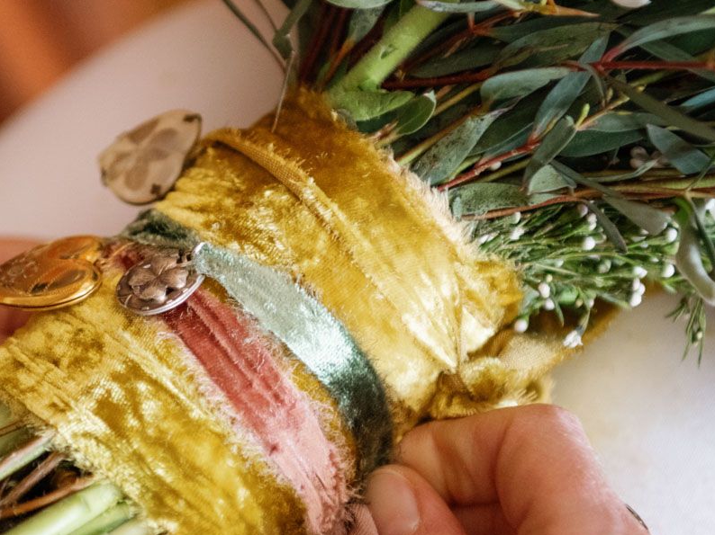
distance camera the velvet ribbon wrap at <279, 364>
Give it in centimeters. 23.5 centimeters
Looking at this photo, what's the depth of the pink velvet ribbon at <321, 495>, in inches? 9.4 inches
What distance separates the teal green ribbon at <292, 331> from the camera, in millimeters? 235 millimeters
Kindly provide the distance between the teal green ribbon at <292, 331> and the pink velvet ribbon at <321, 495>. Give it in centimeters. 2.9 centimeters
